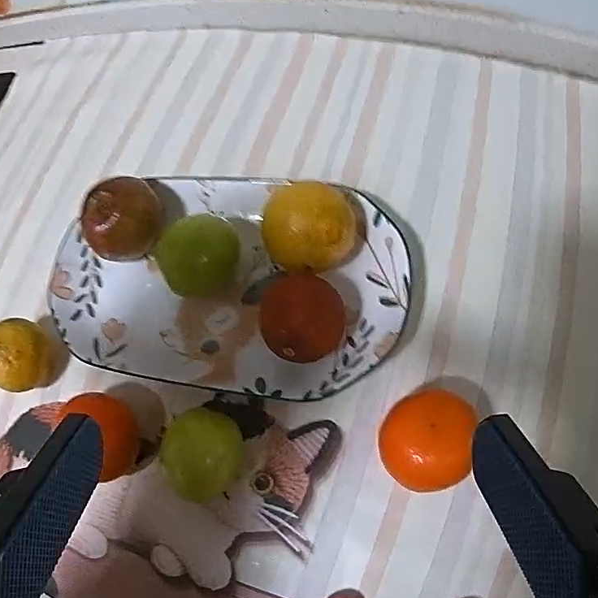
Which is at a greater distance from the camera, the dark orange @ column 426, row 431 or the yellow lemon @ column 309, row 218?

The yellow lemon is the more distant one.

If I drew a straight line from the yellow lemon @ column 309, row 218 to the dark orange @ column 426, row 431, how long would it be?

roughly 14.7 centimeters

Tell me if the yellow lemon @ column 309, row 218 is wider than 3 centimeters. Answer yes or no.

yes

